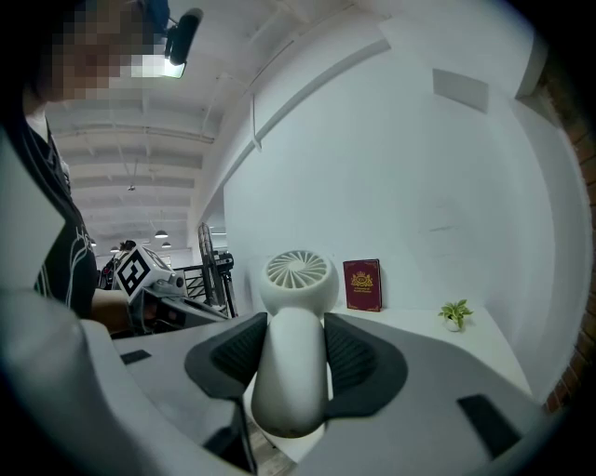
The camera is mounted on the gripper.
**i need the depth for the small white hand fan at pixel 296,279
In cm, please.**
Approx. 11.7cm

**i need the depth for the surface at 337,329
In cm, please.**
Approx. 8.3cm

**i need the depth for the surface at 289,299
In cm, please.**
Approx. 10.6cm

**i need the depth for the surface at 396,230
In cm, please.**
Approx. 48.8cm

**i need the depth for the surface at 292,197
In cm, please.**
Approx. 87.9cm

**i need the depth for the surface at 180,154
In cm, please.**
Approx. 246.0cm

